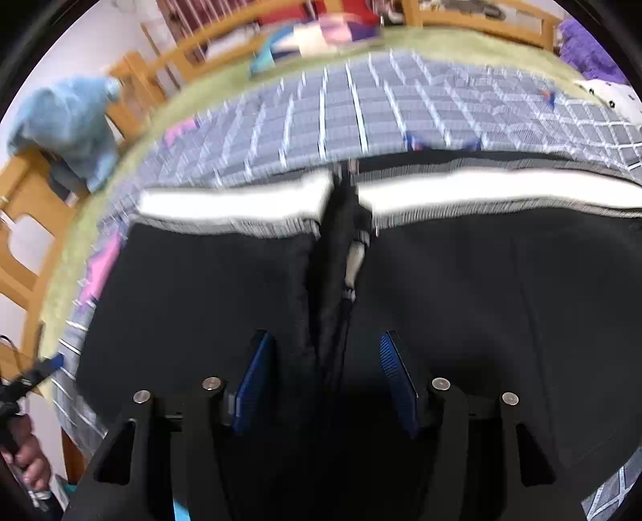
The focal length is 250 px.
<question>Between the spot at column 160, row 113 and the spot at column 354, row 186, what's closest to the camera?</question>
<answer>the spot at column 354, row 186</answer>
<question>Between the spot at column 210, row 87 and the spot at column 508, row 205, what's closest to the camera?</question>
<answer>the spot at column 508, row 205</answer>
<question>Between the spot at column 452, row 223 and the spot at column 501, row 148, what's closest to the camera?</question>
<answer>the spot at column 452, row 223</answer>
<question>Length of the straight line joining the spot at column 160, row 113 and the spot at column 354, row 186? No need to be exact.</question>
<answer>1075 millimeters</answer>
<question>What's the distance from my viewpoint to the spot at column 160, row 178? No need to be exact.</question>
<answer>300 millimeters</answer>
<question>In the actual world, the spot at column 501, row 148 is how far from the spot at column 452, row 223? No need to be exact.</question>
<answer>140 millimeters</answer>
